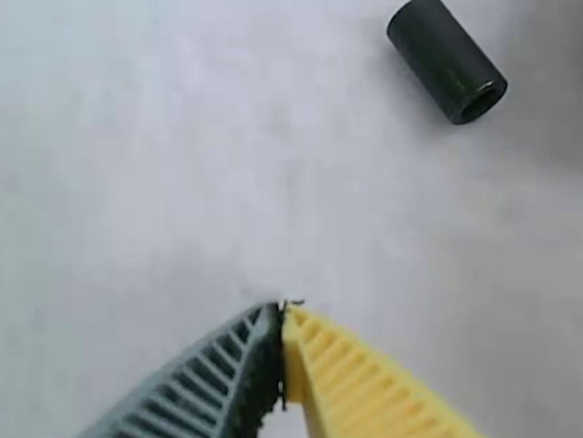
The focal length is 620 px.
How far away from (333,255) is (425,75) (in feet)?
0.18

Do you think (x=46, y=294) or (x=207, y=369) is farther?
(x=46, y=294)

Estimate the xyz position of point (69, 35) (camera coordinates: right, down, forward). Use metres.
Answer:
(-0.072, -0.060, 0.205)

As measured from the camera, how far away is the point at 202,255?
0.18 meters

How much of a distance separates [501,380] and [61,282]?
0.12 metres

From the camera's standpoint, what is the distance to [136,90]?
7.67 inches

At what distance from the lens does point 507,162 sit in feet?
0.56

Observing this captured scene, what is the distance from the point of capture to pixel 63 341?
6.76 inches

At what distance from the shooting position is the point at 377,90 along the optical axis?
18.5cm

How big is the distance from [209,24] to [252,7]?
15 millimetres

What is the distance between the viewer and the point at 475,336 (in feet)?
0.53

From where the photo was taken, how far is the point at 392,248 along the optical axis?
170 mm

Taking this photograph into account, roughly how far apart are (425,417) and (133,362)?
0.10 metres

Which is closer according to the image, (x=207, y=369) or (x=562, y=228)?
(x=207, y=369)

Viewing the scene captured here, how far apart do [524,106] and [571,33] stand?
1.11 inches

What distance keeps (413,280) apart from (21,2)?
0.520 ft

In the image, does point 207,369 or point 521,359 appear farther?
point 521,359

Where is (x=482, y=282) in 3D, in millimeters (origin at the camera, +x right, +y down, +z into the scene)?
(51, 17, 164)

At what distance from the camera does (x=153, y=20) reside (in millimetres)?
203

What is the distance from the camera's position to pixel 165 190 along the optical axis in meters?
0.18

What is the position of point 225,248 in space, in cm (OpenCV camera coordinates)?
(-1.8, 0.8, 17.5)
